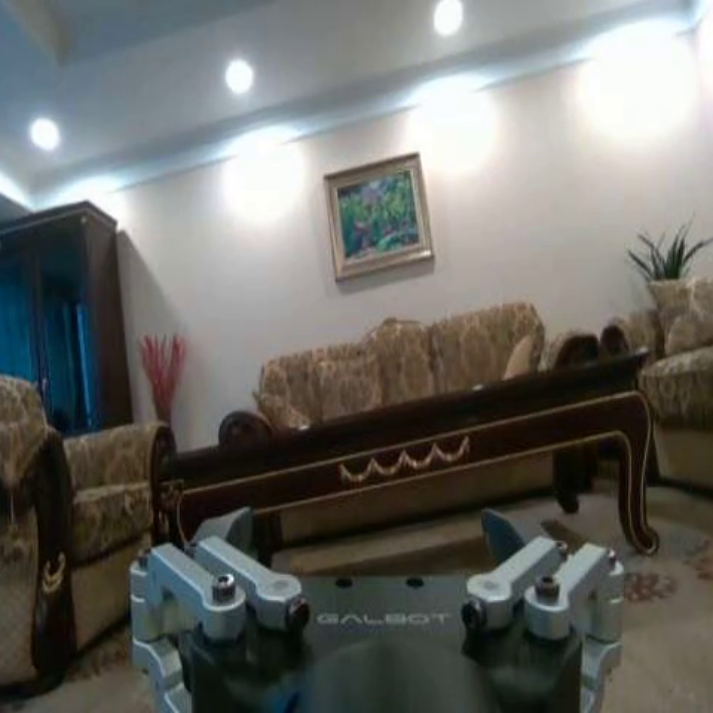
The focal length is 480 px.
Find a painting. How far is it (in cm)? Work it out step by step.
Position in the image: (376, 201)
Edge pixels: (331, 223), (425, 210)
Size in the image = √((425 − 331)² + (223 − 210)²) = 95 px
Real size ≈ 74.9 cm
Depth = focal length × real size ÷ size in the image = 480 × 74.9 ÷ 95 = 378.4 cm
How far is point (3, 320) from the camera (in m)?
3.70
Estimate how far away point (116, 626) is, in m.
2.03
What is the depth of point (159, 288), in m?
3.98
